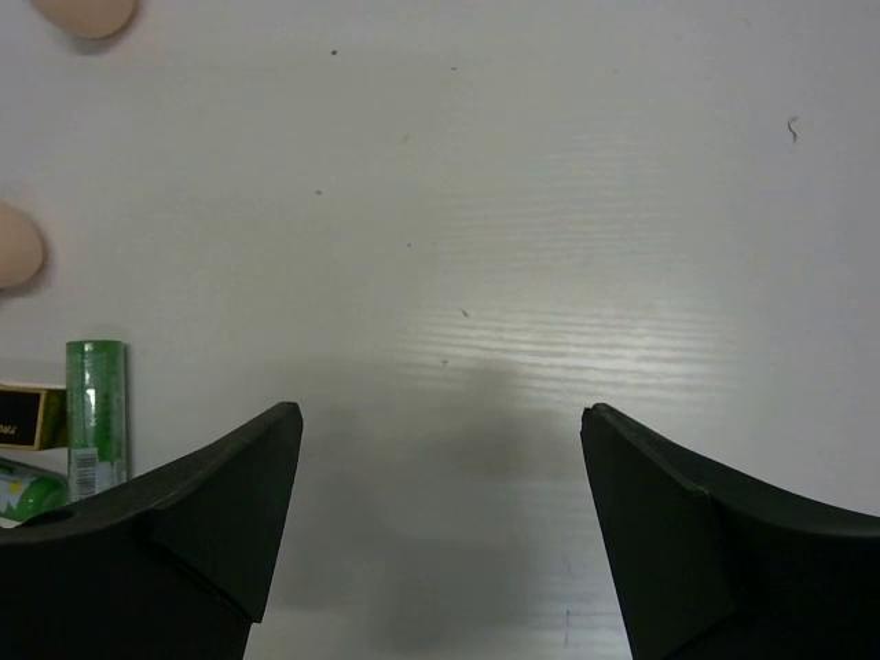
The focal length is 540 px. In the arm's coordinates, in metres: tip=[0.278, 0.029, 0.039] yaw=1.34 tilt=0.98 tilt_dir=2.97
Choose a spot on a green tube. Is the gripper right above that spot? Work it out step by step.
Green tube: at (96, 363)
Spot straight below the gripper: (455, 412)
Offset right in the picture ≈ -0.134 m
Offset up in the picture ≈ 0.019 m
Picture right, in the arm's axes = (cos(yaw), sin(yaw)) = (cos(1.34), sin(1.34)) = (0.229, 0.973)
Picture up, in the arm's axes = (-sin(yaw), cos(yaw)) = (-0.973, 0.229)
Move = offset right * picture right + offset up * picture up = -0.134 * (0.229, 0.973) + 0.019 * (-0.973, 0.229) = (-0.049, -0.126) m
New position = tip + move = (0.278, 0.029) + (-0.049, -0.126) = (0.229, -0.097) m
Distance to move = sqrt((-0.049)^2 + (-0.126)^2) = 0.135 m
Lined up (within 0.02 m)? 0.135 >= 0.02, so no
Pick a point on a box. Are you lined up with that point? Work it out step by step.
Box: at (32, 411)
Spot straight below the gripper: (455, 412)
Offset right in the picture ≈ -0.151 m
Offset up in the picture ≈ 0.001 m
Picture right, in the arm's axes = (cos(yaw), sin(yaw)) = (cos(1.34), sin(1.34)) = (0.229, 0.973)
Picture up, in the arm's axes = (-sin(yaw), cos(yaw)) = (-0.973, 0.229)
Move = offset right * picture right + offset up * picture up = -0.151 * (0.229, 0.973) + 0.001 * (-0.973, 0.229) = (-0.036, -0.147) m
New position = tip + move = (0.278, 0.029) + (-0.036, -0.147) = (0.242, -0.118) m
Distance to move = sqrt((-0.036)^2 + (-0.147)^2) = 0.151 m
Lined up (within 0.02 m)? 0.151 >= 0.02, so no
